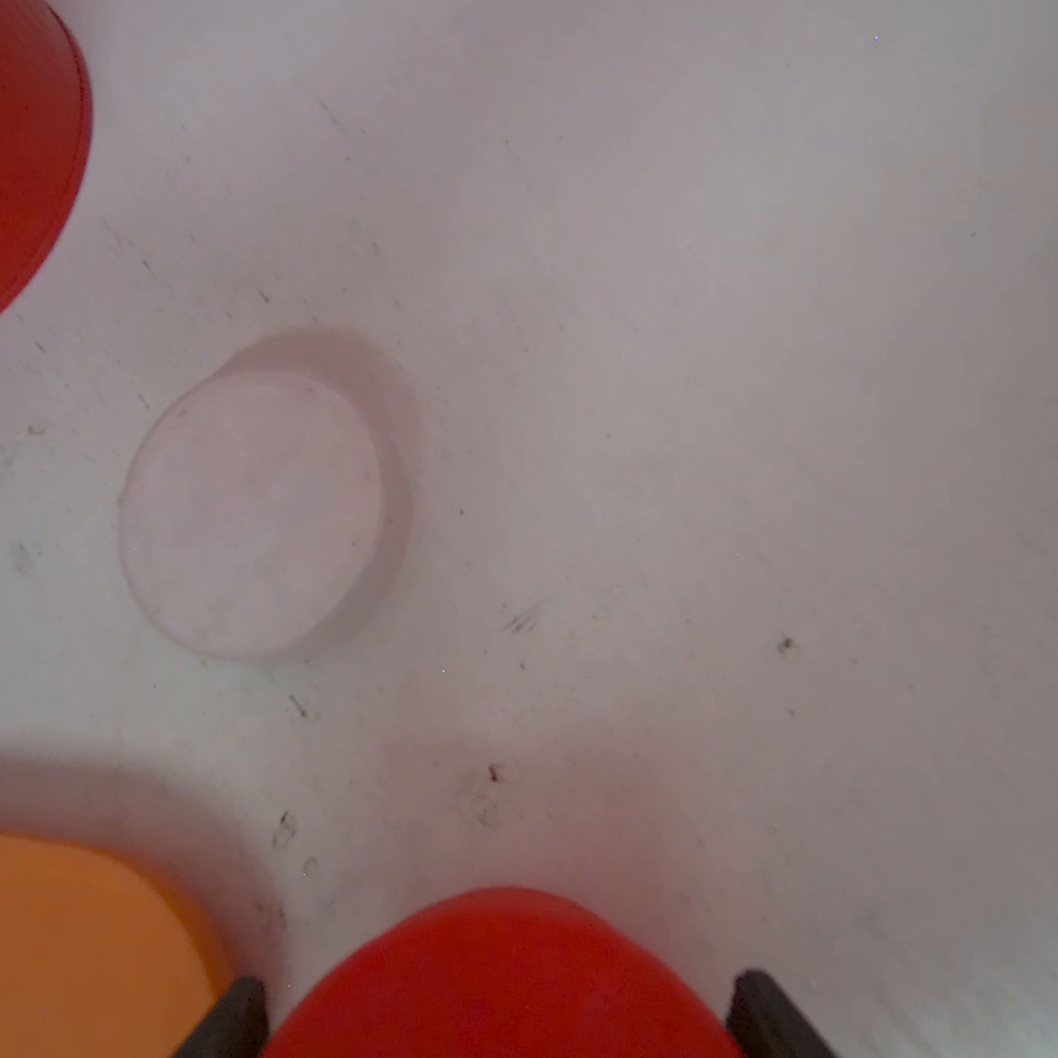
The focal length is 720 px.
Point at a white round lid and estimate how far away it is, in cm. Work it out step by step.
Position in the image: (256, 508)
Edges: (165, 634), (353, 394)
Apparent size = sqrt((353 - 165)**2 + (634 - 394)**2) = 305 px
Real size ~ 5.5 cm
Distance = focal length * real size / apparent size = 720 * 5.5 / 305 = 13.0 cm
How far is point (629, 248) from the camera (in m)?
0.145
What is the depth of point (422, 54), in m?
0.165
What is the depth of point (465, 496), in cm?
14.2
